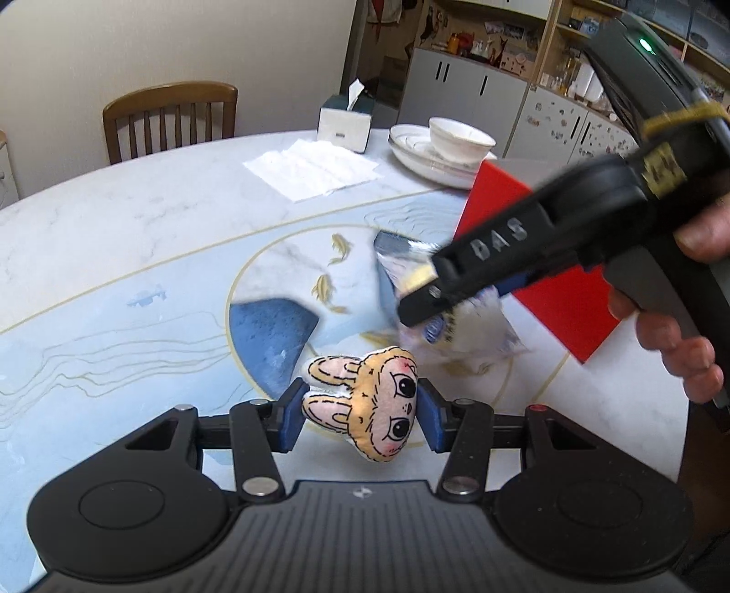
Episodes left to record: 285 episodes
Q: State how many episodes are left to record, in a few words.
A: 285 episodes
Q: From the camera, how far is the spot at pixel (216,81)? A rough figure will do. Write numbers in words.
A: Thirty-six inches.
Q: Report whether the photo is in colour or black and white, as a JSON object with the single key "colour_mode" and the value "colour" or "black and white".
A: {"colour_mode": "colour"}
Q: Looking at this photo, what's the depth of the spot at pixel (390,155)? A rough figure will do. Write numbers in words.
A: Twenty-two inches.
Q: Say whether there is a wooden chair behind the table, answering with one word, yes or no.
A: Yes
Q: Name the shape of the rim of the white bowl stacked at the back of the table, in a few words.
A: Round
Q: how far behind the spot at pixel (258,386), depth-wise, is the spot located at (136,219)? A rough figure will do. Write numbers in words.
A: Four inches.
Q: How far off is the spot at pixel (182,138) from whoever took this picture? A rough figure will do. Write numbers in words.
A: Thirty-eight inches.
